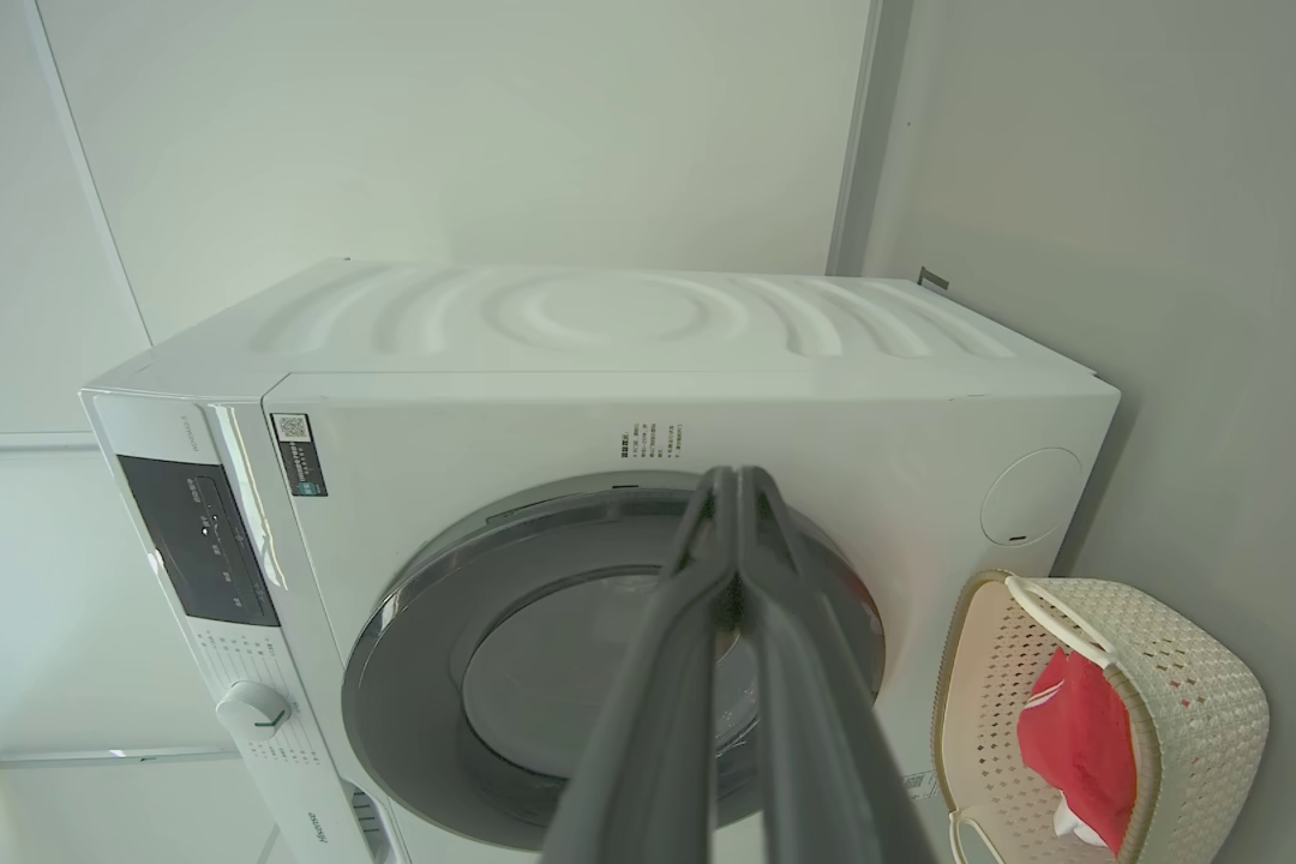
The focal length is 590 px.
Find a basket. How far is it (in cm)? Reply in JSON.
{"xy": [1187, 685], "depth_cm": 39.6}
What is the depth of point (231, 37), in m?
0.738
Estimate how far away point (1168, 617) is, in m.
0.464
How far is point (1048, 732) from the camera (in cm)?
54.4
